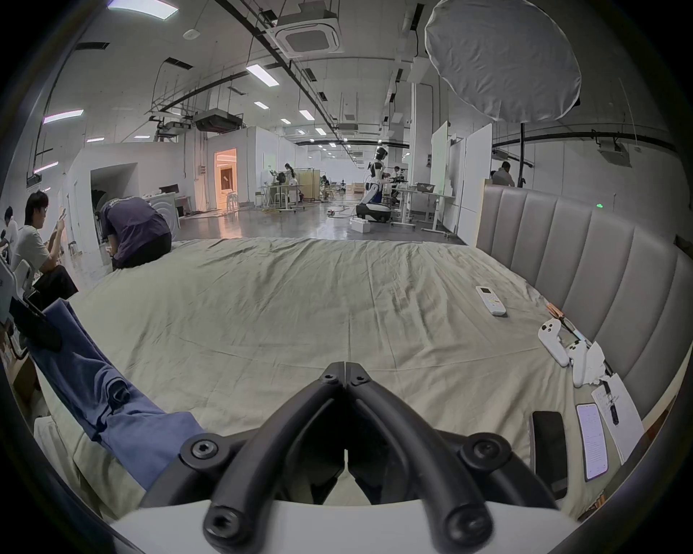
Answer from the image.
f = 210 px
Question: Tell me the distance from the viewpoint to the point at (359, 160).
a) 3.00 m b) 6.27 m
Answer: b

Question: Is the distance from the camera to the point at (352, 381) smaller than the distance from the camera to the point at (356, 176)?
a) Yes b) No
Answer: a

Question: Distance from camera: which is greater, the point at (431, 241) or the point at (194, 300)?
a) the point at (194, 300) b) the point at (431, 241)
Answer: b

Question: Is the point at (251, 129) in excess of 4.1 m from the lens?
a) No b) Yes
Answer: b

